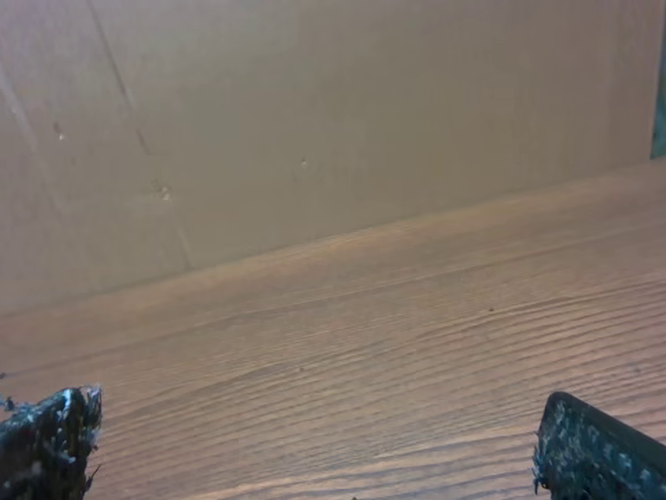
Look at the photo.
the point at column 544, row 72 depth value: 57.6 cm
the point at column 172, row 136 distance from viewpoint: 57.5 cm
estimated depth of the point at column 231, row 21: 52.6 cm
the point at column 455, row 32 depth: 54.9 cm
